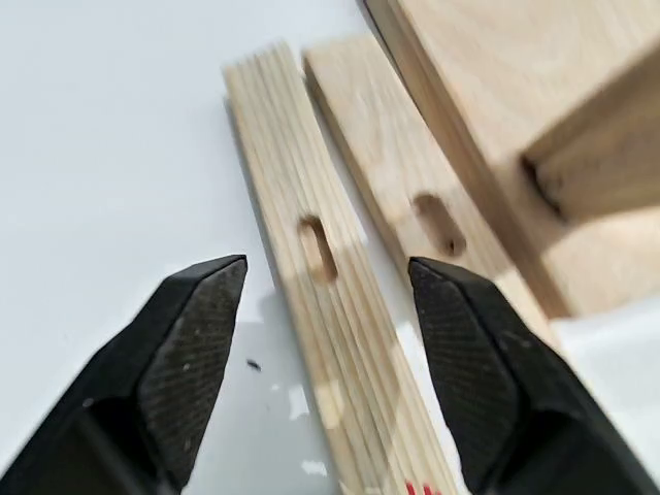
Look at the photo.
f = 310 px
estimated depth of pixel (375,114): 142 millimetres
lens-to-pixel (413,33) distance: 157 millimetres
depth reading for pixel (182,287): 71 millimetres
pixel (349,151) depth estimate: 142 millimetres
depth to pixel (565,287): 115 millimetres
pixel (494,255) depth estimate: 125 millimetres
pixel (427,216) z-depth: 134 millimetres
